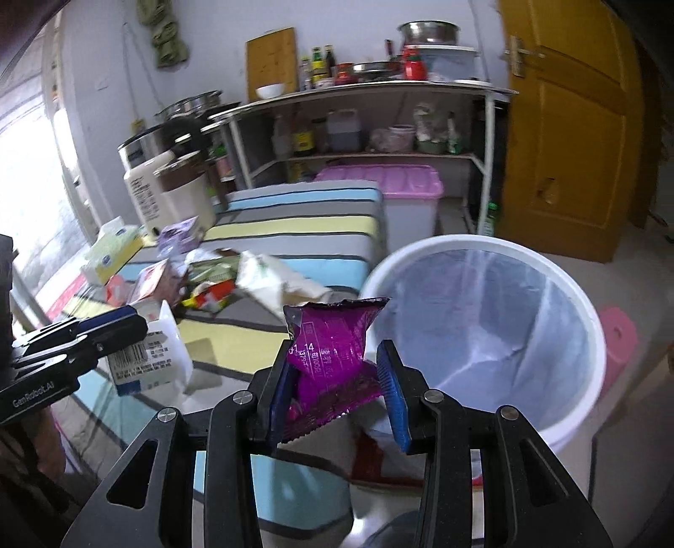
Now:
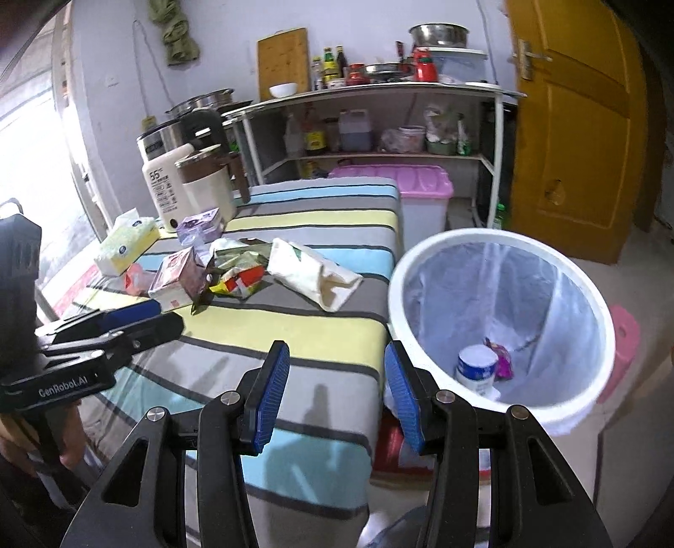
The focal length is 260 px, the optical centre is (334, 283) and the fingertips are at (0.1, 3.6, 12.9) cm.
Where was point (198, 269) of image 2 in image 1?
[174, 282]
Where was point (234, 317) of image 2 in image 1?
[205, 332]
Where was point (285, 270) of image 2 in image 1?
[253, 285]
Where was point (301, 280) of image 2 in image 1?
[267, 295]
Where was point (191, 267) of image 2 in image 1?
[166, 280]
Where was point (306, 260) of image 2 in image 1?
[270, 276]
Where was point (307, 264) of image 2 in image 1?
[271, 280]
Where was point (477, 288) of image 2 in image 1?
[460, 297]
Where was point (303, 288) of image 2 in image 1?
[269, 304]
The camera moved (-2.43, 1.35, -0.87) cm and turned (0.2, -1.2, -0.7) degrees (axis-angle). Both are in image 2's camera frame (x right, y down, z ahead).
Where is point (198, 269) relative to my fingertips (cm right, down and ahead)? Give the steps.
Match in image 1: (174, 282)
Lens distortion: too large to triangulate
Depth by eye: about 28.8 cm
Right of the camera: about -16.8 cm
Down from the camera: about -1.6 cm
From the fingertips = (right, down, depth) - fingertips = (-16.8, -1.6, 28.8) - (0.1, 3.6, 12.9) = (-16.9, -5.2, 15.9) cm
Would the fingertips close on that exact spot? no
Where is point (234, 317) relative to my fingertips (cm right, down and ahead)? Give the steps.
Match in image 1: (205, 332)
Lens distortion: too large to triangulate
Depth by eye: about 23.9 cm
Right of the camera: about -9.8 cm
Down from the camera: about 3.4 cm
From the fingertips = (right, down, depth) - fingertips = (-9.8, 3.4, 23.9) - (0.1, 3.6, 12.9) = (-9.9, -0.2, 11.0) cm
Would the fingertips close on that exact spot? no
